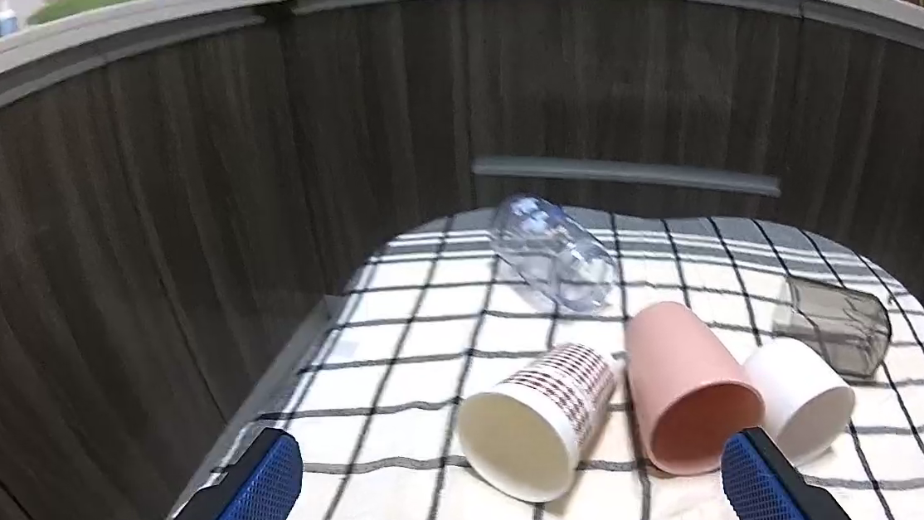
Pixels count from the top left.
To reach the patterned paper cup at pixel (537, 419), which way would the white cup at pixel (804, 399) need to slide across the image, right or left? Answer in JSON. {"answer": "left"}
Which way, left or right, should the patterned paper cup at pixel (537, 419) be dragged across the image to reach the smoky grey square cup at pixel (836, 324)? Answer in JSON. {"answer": "right"}
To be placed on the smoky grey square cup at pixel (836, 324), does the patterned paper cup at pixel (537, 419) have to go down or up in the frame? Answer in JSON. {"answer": "up"}
